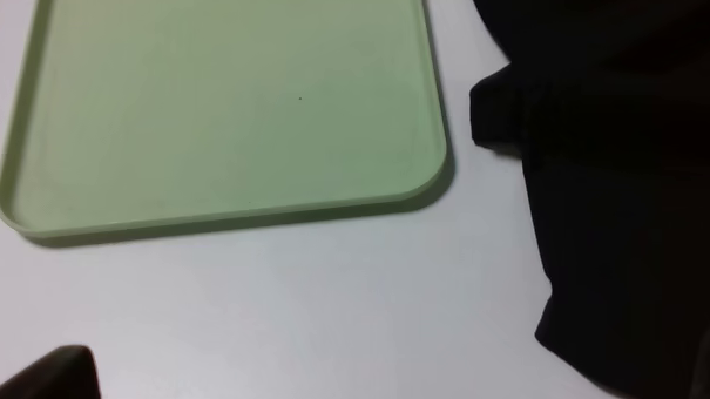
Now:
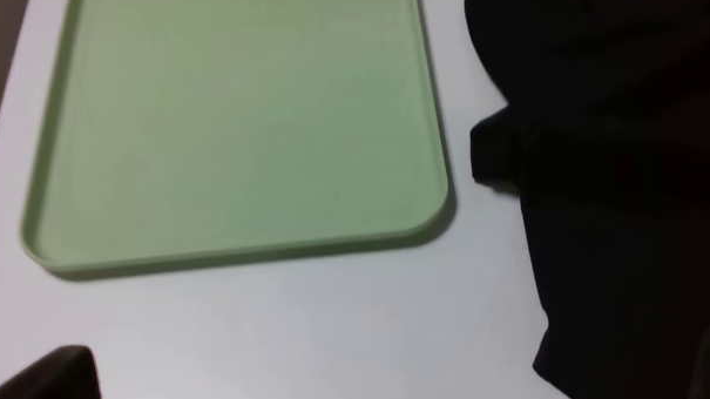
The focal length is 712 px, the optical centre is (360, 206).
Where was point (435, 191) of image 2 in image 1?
[434, 154]
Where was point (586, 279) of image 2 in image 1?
[591, 245]
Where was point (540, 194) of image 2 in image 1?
[543, 156]
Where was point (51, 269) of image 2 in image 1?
[28, 235]
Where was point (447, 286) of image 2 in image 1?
[445, 253]
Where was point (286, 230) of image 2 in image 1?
[277, 195]
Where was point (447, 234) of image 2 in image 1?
[447, 198]
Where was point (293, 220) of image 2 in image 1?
[284, 184]
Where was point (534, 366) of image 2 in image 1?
[536, 335]
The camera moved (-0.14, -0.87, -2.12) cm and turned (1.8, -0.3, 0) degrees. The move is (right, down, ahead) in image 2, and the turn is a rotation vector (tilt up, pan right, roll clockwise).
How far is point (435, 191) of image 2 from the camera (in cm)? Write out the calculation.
In image 1: (434, 154)
Lens distortion: small
Without the rotation = (434, 154) rotated by (-1.8, 0.3, 0) degrees = (438, 176)
Parallax in y = 176 - 191 = -15 px
Pixels from centre = 176 - 206 = -30 px
Depth = (focal length * move down - pixels from centre * move ahead) / parallax = (712 * (-0.87) - (-30) * (-2.12)) / (-15) = (-619.44 - 63.6) / (-15) = -683.04 / (-15) = 45.5 cm
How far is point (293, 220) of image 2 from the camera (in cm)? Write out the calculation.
In image 1: (284, 184)
Lens distortion: small
Without the rotation = (284, 184) rotated by (-1.8, 0.3, 0) degrees = (288, 206)
Parallax in y = 206 - 220 = -14 px
Pixels from centre = 206 - 206 = 0 px
Depth = (focal length * move down - pixels from centre * move ahead) / parallax = (712 * (-0.87) - 0 * (-2.12)) / (-14) = (-619.44 - 0) / (-14) = -619.44 / (-14) = 44.2 cm
